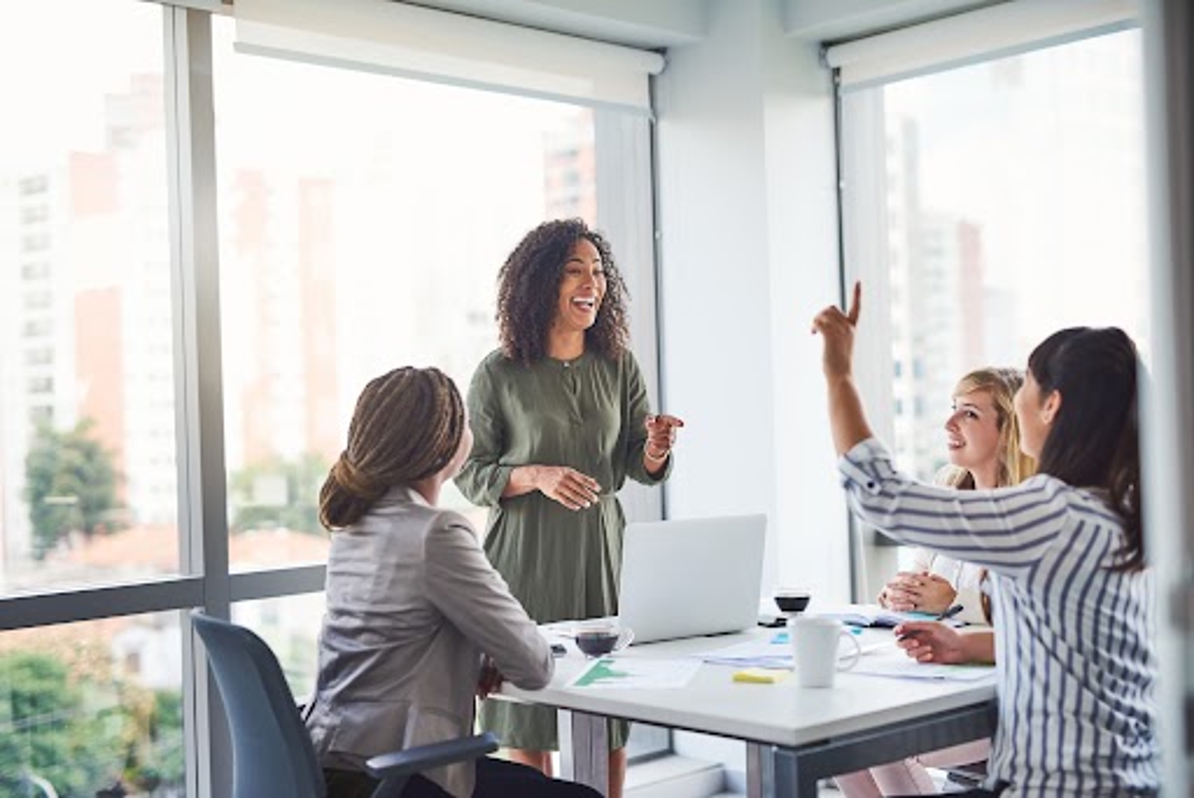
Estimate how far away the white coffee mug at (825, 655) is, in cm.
243.6
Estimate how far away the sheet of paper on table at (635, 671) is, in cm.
259.4
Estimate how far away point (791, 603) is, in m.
3.121
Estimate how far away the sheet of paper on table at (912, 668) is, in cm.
258.8
